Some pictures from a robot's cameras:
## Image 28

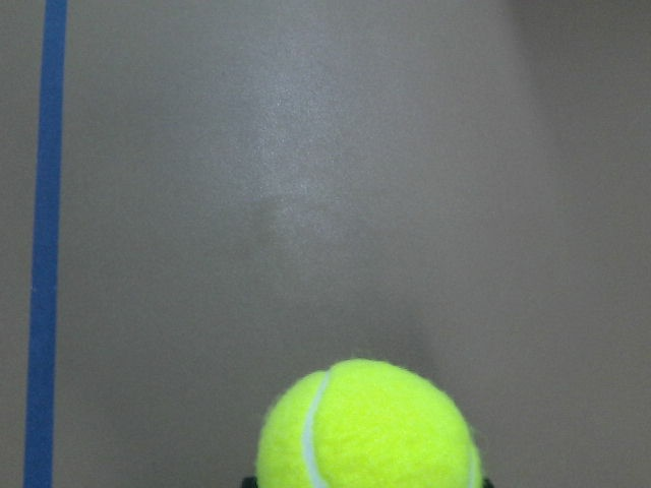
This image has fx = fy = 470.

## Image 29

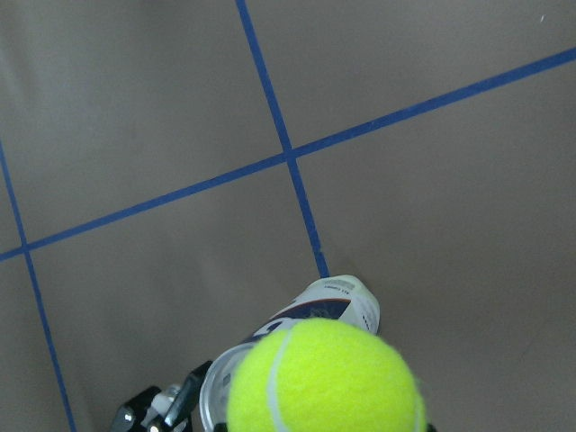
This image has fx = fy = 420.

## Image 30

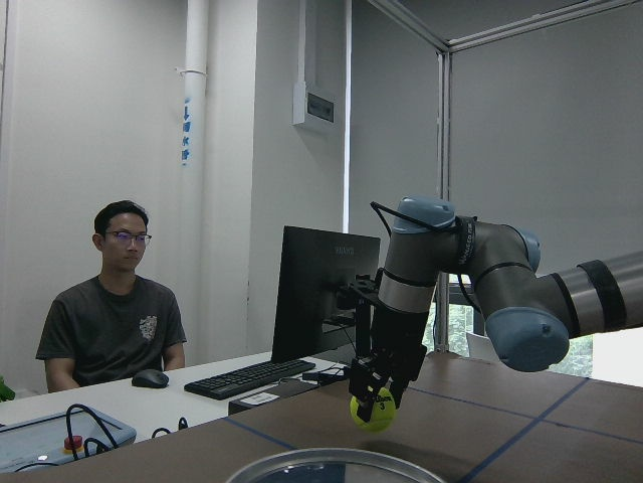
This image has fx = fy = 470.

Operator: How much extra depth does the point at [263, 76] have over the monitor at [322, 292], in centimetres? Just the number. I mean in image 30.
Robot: 127
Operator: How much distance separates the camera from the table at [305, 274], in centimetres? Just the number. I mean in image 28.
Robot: 22
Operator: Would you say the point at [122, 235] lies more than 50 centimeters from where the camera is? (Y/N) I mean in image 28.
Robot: N
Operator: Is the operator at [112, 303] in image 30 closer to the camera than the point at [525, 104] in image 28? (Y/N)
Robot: N
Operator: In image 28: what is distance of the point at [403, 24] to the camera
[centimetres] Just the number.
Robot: 27
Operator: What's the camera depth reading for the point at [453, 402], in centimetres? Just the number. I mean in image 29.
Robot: 38
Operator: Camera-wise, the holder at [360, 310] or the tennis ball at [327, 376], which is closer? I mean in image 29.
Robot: tennis ball
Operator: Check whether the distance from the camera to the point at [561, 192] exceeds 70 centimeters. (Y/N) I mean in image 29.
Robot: N
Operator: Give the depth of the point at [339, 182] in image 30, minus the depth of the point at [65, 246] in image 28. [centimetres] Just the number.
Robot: 274
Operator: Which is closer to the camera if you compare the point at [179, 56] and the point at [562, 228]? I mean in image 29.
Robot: point at [562, 228]
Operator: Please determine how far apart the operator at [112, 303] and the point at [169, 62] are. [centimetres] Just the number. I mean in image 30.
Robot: 165
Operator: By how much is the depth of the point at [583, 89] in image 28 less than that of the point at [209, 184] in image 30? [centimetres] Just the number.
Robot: 230
